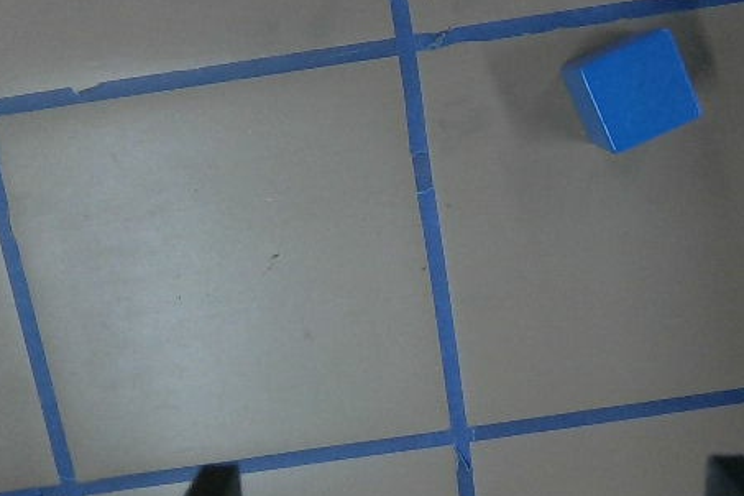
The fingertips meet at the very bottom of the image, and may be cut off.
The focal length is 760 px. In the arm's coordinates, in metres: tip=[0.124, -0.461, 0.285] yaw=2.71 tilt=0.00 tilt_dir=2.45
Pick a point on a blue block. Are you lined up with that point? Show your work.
Blue block: at (633, 91)
Going straight down, the gripper lands at: (431, 244)
Gap right in the image ≈ 0.102 m
Gap up in the image ≈ 0.084 m
Image right, in the arm's axes = (cos(yaw), sin(yaw)) = (cos(2.71), sin(2.71)) = (-0.908, 0.418)
Image up, in the arm's axes = (-sin(yaw), cos(yaw)) = (-0.418, -0.908)
Move = gap right × image right + gap up × image up = 0.102 × (-0.908, 0.418) + 0.084 × (-0.418, -0.908) = (-0.128, -0.034) m
New position = tip + move = (0.124, -0.461) + (-0.128, -0.034) = (-0.004, -0.495) m
Distance to move = √((-0.128)² + (-0.034)²) = 0.132 m
Lined up (within 0.02 m)? 0.132 ≥ 0.02, so no
